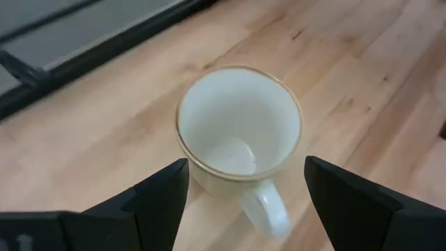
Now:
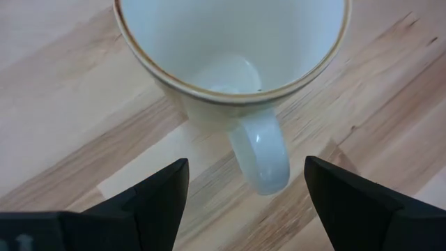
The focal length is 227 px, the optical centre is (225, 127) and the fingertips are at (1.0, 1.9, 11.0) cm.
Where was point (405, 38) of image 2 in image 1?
[349, 110]
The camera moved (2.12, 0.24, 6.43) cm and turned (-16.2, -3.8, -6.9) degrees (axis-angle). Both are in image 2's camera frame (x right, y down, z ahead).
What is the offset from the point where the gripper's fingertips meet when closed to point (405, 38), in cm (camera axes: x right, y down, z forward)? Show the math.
In image 1: (349, 110)
Lens distortion: small, but the point shifts too little to triangulate reliably
Depth: about 23.1 cm
Right of the camera: about 18.7 cm
Down from the camera: about -9.2 cm
From the fingertips = (right, down, depth) - fingertips = (18.7, -9.2, 23.1) - (1.0, 1.9, 11.0) = (17.7, -11.1, 12.1) cm
Between the fingers? no
